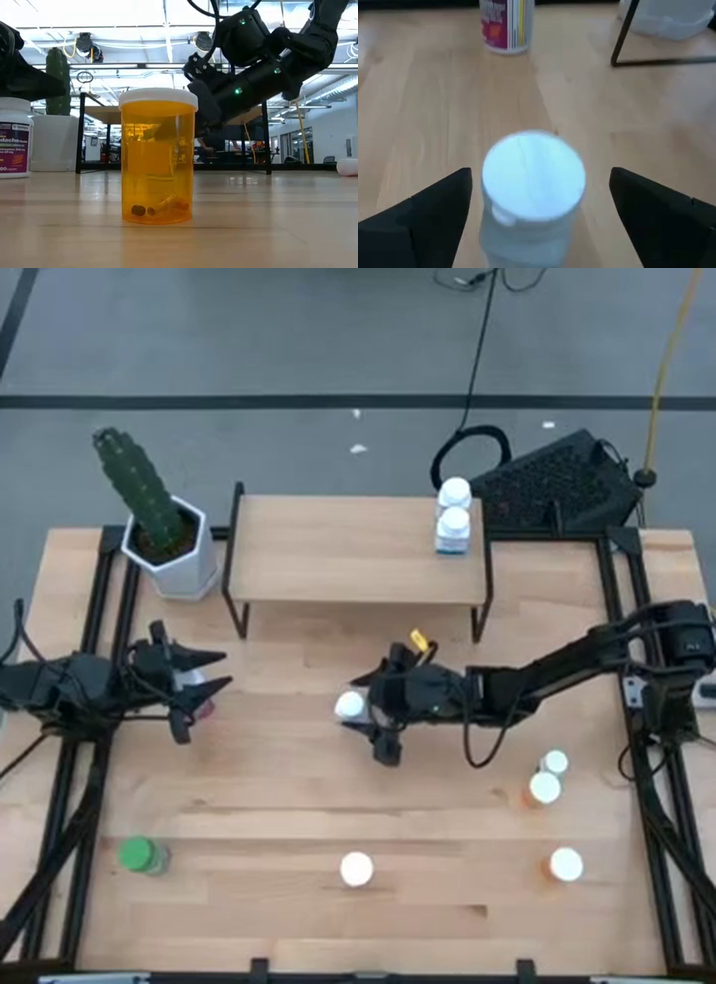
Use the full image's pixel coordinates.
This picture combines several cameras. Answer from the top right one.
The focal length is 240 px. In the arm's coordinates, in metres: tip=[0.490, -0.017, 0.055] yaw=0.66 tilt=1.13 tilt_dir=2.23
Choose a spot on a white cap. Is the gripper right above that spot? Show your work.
White cap: at (533, 177)
Spot straight below the gripper: (540, 176)
Offset right in the image ≈ -0.004 m
Offset up in the image ≈ -0.012 m
Image right, in the arm's axes = (cos(yaw), sin(yaw)) = (cos(0.66), sin(0.66)) = (0.790, 0.613)
Image up, in the arm's axes = (-sin(yaw), cos(yaw)) = (-0.613, 0.790)
Move = offset right × image right + offset up × image up = -0.004 × (0.790, 0.613) + (-0.012) × (-0.613, 0.790) = (0.004, -0.012) m
New position = tip + move = (0.490, -0.017) + (0.004, -0.012) = (0.494, -0.029) m
Distance to move = √(0.004² + (-0.012)²) = 0.013 m
Lined up (within 0.02 m)? 0.013 < 0.02, so yes
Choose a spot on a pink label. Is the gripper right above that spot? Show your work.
Pink label: at (503, 27)
Spot straight below the gripper: (540, 176)
Offset right in the image ≈ -0.026 m
Offset up in the image ≈ 0.219 m
Image right, in the arm's axes = (cos(yaw), sin(yaw)) = (cos(0.66), sin(0.66)) = (0.790, 0.613)
Image up, in the arm's axes = (-sin(yaw), cos(yaw)) = (-0.613, 0.790)
Move = offset right × image right + offset up × image up = -0.026 × (0.790, 0.613) + 0.219 × (-0.613, 0.790) = (-0.155, 0.157) m
New position = tip + move = (0.490, -0.017) + (-0.155, 0.157) = (0.335, 0.140) m
Distance to move = √((-0.155)² + 0.157²) = 0.221 m
Lined up (within 0.02 m)? 0.221 ≥ 0.02, so no
